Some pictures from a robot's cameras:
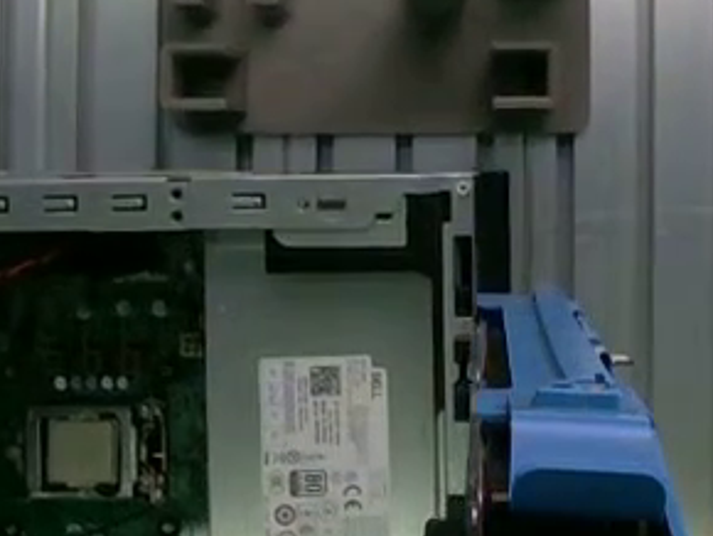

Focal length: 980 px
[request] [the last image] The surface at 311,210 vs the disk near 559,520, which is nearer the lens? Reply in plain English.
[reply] That's the disk near 559,520.
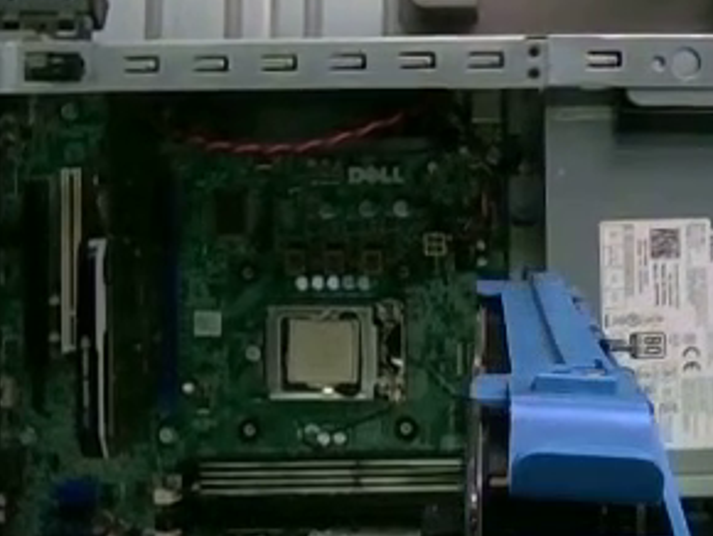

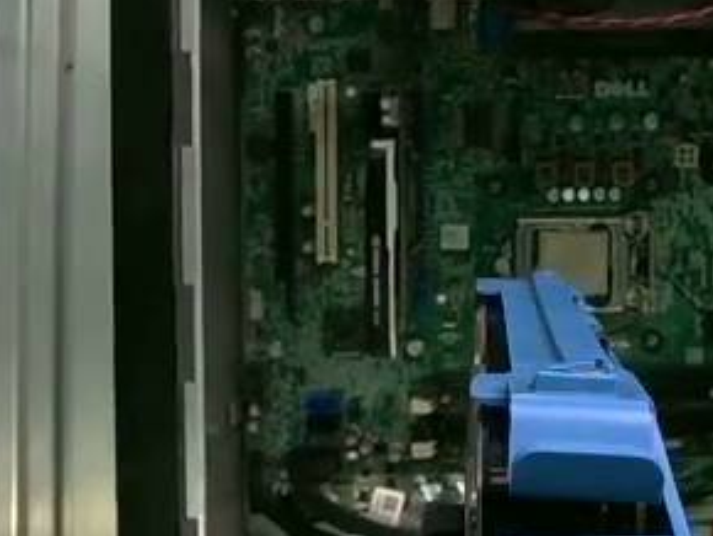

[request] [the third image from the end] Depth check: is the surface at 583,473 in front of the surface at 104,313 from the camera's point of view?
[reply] Yep
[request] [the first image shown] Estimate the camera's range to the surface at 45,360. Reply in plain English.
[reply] Approximately 48.6 centimeters.
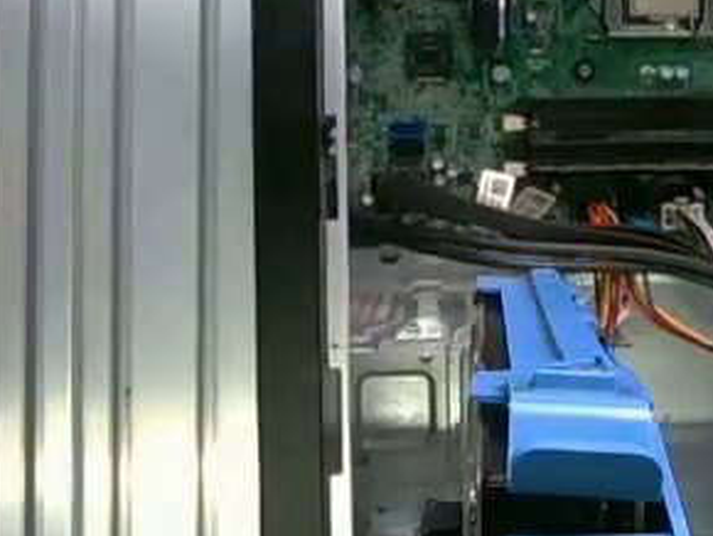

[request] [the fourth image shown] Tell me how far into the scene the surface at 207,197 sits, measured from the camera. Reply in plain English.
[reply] Approximately 46.8 centimeters.
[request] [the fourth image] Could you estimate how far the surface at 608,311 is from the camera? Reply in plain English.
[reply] Roughly 38.5 centimeters from the viewpoint.
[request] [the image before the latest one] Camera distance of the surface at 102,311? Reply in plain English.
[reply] About 50.6 centimeters from the camera.
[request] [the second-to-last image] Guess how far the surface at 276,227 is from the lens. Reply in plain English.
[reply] Around 46.9 centimeters.
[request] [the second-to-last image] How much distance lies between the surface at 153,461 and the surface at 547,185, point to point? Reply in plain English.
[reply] ~22.1 centimeters
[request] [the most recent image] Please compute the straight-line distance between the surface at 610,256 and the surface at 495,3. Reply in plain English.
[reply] Approximately 10.8 centimeters.
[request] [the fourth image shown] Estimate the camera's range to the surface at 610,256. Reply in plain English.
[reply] Its depth is about 37.3 centimeters.
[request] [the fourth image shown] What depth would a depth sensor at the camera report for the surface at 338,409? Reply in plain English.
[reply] Looks like 30.0 centimeters.
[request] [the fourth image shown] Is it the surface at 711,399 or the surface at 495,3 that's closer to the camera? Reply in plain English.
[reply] The surface at 495,3, it seems.
